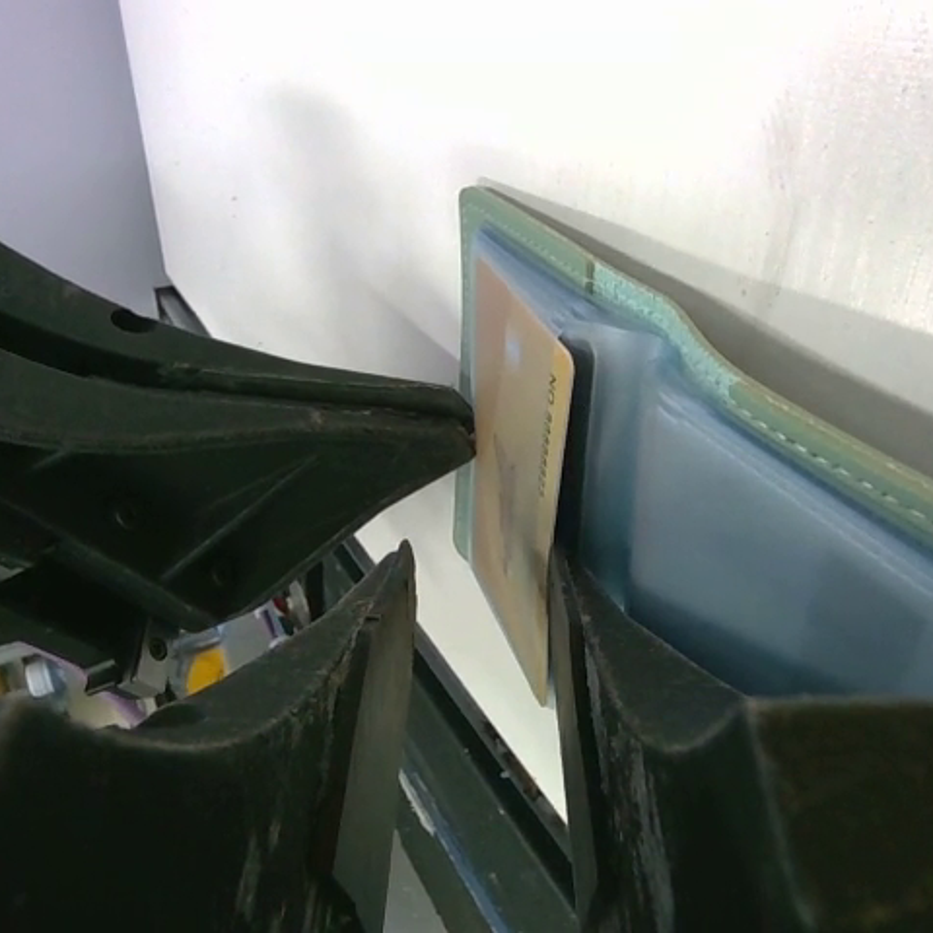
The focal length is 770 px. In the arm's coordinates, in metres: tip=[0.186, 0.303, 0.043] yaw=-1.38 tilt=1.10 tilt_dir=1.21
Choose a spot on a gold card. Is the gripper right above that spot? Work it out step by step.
Gold card: at (521, 364)
Going straight down, the gripper lands at: (603, 535)
Gap right in the image: about -0.011 m
Gap up in the image: about 0.036 m
Image right, in the arm's axes = (cos(yaw), sin(yaw)) = (cos(-1.38), sin(-1.38)) = (0.190, -0.982)
Image up, in the arm's axes = (-sin(yaw), cos(yaw)) = (0.982, 0.190)
Move = gap right * image right + gap up * image up = -0.011 * (0.190, -0.982) + 0.036 * (0.982, 0.190) = (0.033, 0.018) m
Target = tip + move = (0.186, 0.303) + (0.033, 0.018) = (0.219, 0.321) m
Length of the move = sqrt(0.033^2 + 0.018^2) = 0.038 m
Lined up (within 0.02 m)? 0.038 >= 0.02, so no
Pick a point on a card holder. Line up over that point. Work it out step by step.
Card holder: at (794, 558)
Going straight down, the gripper lands at: (603, 535)
Gap right in the image: about 0.058 m
Gap up in the image: about 0.024 m (measured parallel to the ground, though from here the point appears below the landing spot)
Image right, in the arm's axes = (cos(yaw), sin(yaw)) = (cos(-1.38), sin(-1.38)) = (0.190, -0.982)
Image up, in the arm's axes = (-sin(yaw), cos(yaw)) = (0.982, 0.190)
Move = gap right * image right + gap up * image up = 0.058 * (0.190, -0.982) + 0.024 * (0.982, 0.190) = (0.035, -0.052) m
Target = tip + move = (0.186, 0.303) + (0.035, -0.052) = (0.221, 0.251) m
Length of the move = sqrt(0.035^2 + (-0.052)^2) = 0.063 m
Lined up already (within 0.02 m)? 0.063 >= 0.02, so no
